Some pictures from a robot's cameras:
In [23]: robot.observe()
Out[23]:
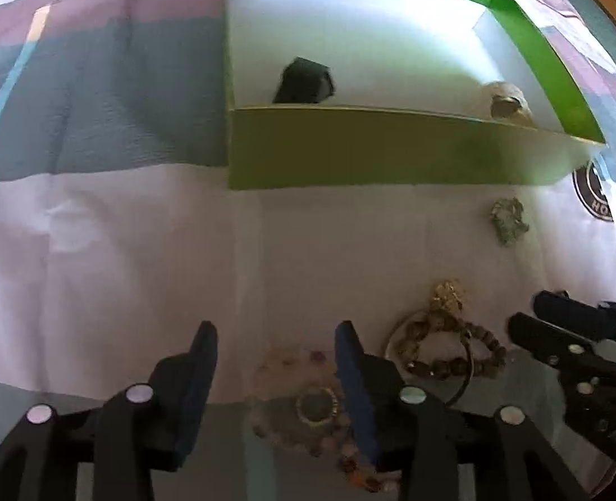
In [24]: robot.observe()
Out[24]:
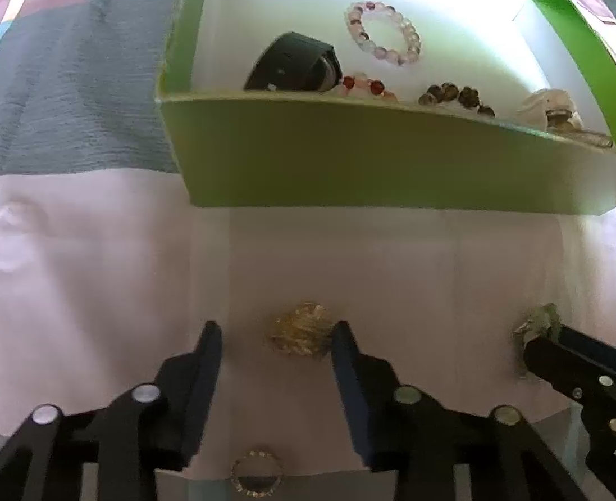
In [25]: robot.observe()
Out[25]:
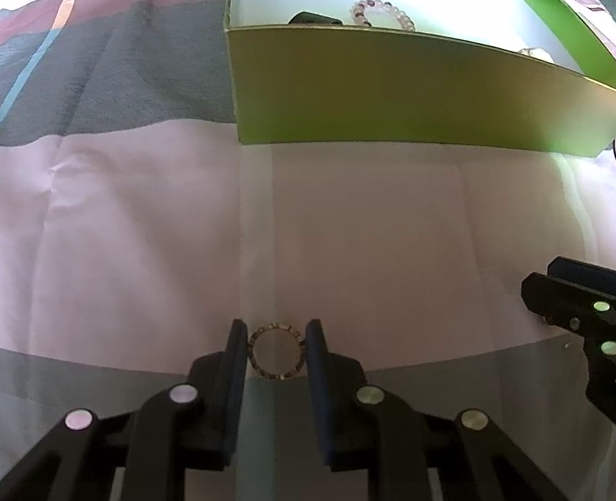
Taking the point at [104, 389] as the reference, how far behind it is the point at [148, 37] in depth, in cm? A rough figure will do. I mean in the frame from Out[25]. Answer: Around 8 centimetres, I think.
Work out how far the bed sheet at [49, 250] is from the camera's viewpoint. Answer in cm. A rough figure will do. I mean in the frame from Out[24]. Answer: 12 centimetres, roughly.
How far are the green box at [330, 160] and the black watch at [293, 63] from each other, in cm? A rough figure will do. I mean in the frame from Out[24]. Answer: I'd say 4 centimetres.
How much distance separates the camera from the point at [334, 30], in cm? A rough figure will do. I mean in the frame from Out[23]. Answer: The camera is 25 centimetres from the point at [334, 30].
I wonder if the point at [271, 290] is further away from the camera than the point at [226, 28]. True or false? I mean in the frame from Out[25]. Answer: true
